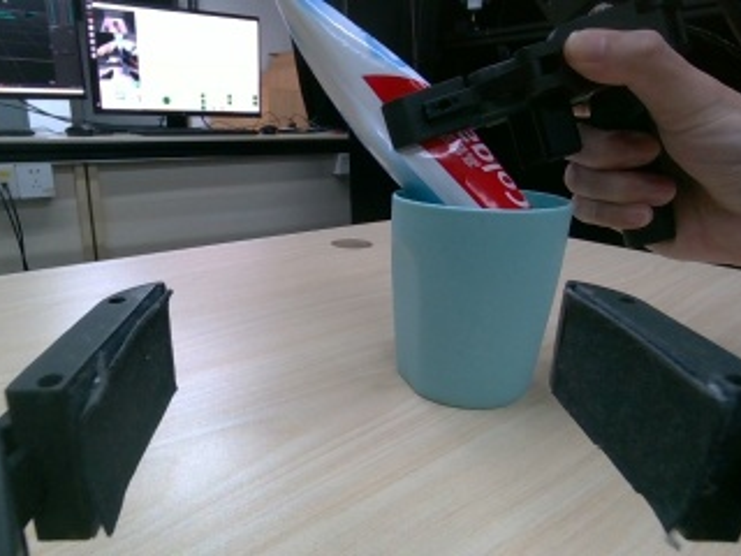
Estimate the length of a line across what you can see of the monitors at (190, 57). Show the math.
True span ≈ 56.6 cm
Opposite edges: (88, 56), (257, 59)
Apparent span = √((257 − 88)² + (59 − 56)²) = 169 px
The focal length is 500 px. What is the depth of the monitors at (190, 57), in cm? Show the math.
Distance from the camera = focal length × true span ÷ apparent span = 500 × 56.6 ÷ 169 = 167.5 cm
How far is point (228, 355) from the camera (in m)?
0.306
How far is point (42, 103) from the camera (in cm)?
165.2
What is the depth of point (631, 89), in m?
0.210
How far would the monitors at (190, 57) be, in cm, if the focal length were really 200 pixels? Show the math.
Distance from the camera = focal length × true span ÷ apparent span = 200 × 56.6 ÷ 169 = 67.0 cm
